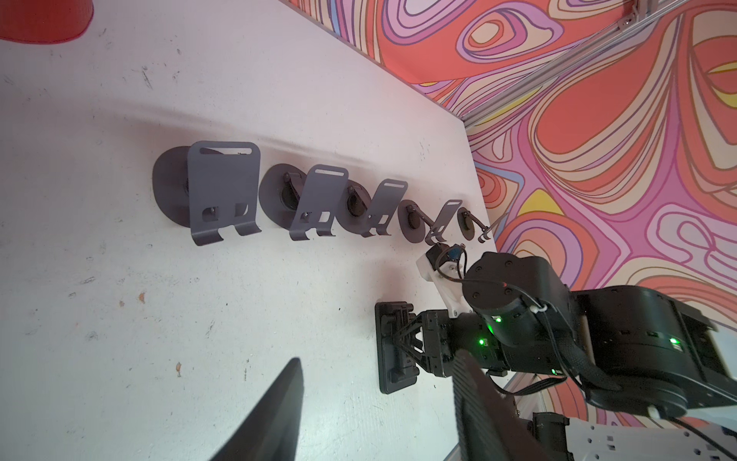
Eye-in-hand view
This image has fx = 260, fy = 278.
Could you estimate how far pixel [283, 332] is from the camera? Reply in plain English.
It's 0.284m away.
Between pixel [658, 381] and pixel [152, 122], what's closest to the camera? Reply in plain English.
Pixel [658, 381] is closer.
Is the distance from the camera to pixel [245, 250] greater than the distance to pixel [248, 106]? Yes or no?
No.
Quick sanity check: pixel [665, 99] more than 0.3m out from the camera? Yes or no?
Yes.
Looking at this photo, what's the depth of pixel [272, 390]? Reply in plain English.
The camera is 0.076m from pixel [272, 390].
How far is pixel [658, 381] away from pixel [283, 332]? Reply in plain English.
About 0.322m, straight-line.
